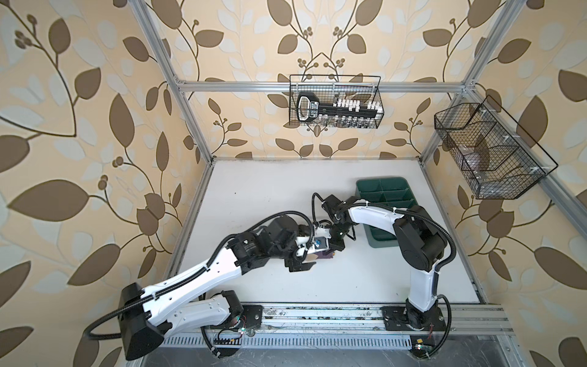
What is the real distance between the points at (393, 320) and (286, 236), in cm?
50.1
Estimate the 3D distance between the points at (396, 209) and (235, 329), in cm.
62.0
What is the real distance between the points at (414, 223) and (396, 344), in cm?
43.4
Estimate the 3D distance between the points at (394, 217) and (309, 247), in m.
0.23
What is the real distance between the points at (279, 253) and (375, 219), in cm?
26.8
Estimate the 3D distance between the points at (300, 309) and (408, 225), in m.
0.50
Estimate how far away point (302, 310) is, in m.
0.77
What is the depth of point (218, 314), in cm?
59.8
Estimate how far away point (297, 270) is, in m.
0.64
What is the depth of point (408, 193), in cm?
100.5
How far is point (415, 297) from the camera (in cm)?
62.9
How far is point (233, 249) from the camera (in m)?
0.50
